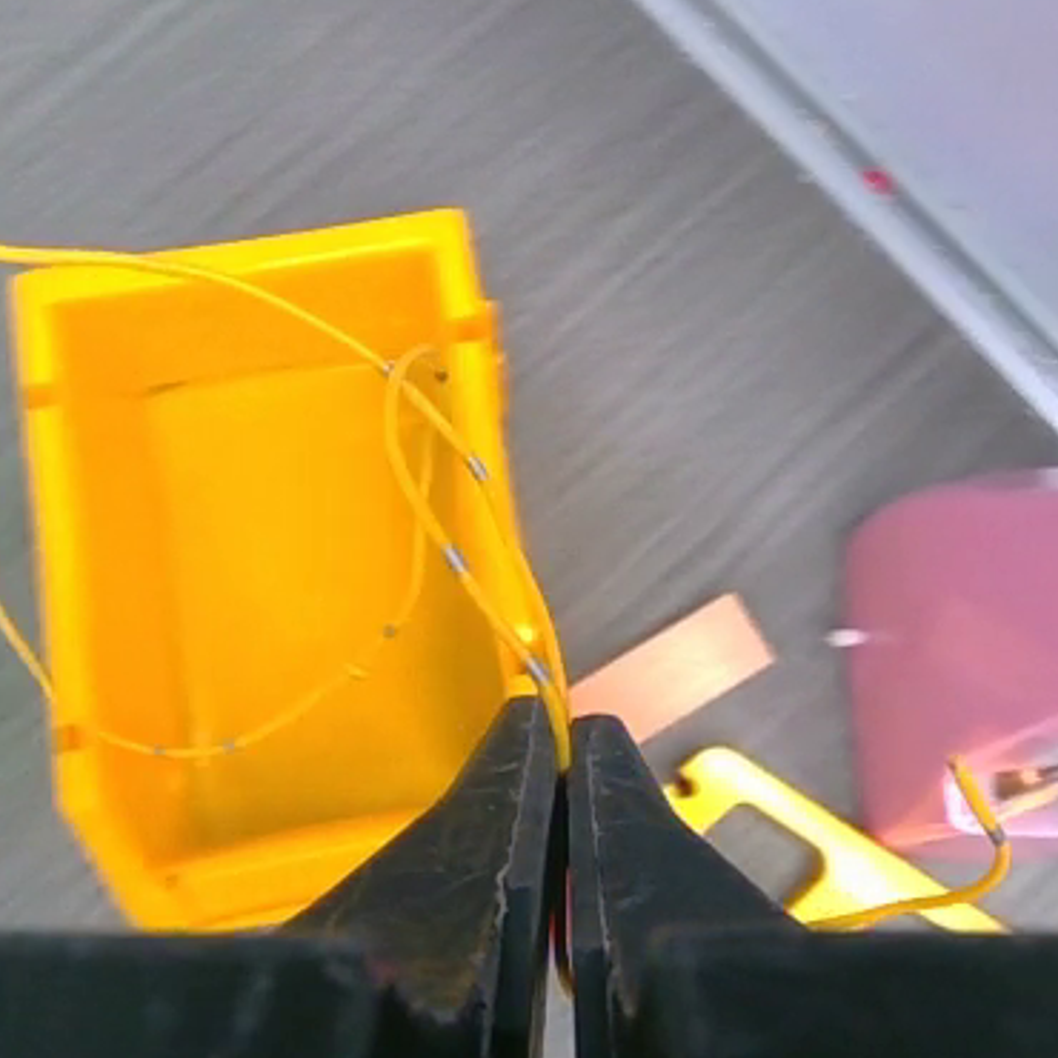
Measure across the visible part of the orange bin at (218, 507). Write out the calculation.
Real span ≈ 11.9 cm
Opposite edges: (42, 613), (518, 542)
Span in pixels = √((518 - 42)² + (613 - 542)²) = 481 px
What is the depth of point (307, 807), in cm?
37.5
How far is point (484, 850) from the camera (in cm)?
9.8
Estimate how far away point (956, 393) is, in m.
0.408
